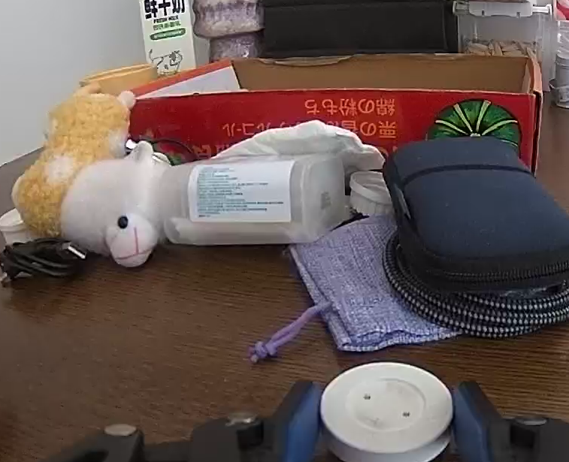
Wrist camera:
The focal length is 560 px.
- I'd like the distance from the camera to the spot at (260, 107).
- Roughly 36.8 centimeters from the viewpoint.
- Need the farther of the spot at (334, 165) and the spot at (54, 55) from the camera.
- The spot at (54, 55) is further away.
- Find the depth of the spot at (11, 139).
- It's 123.4 centimeters away.
- What's the distance from my viewpoint to the spot at (177, 409)?
- Maybe 19.2 centimeters.
- the spot at (355, 288) further than 10 centimeters from cam
(yes/no)
- Yes
